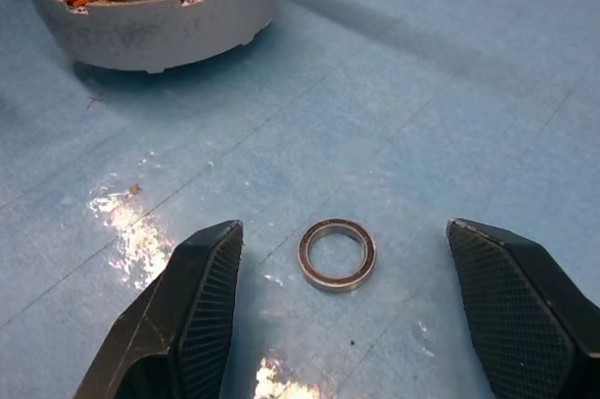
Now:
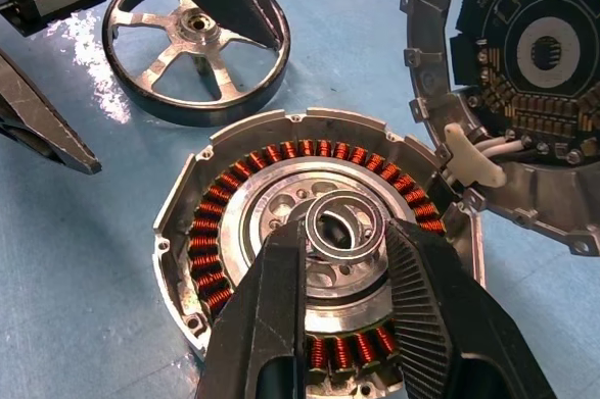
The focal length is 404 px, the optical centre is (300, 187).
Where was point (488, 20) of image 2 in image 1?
out of view
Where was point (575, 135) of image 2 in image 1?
out of view
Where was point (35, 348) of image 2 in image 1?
out of view
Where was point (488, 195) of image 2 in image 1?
out of view
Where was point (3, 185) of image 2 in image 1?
out of view
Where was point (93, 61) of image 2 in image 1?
out of view
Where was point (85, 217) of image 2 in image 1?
out of view
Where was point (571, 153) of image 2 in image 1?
out of view
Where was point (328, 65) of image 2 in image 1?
out of view
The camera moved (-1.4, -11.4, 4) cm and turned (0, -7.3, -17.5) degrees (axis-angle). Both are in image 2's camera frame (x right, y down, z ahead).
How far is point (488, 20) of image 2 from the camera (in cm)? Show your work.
In image 1: out of view, so can't triangulate
Estimated depth: about 10.5 cm
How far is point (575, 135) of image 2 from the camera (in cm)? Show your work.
In image 1: out of view, so can't triangulate
Estimated depth: about 9.4 cm
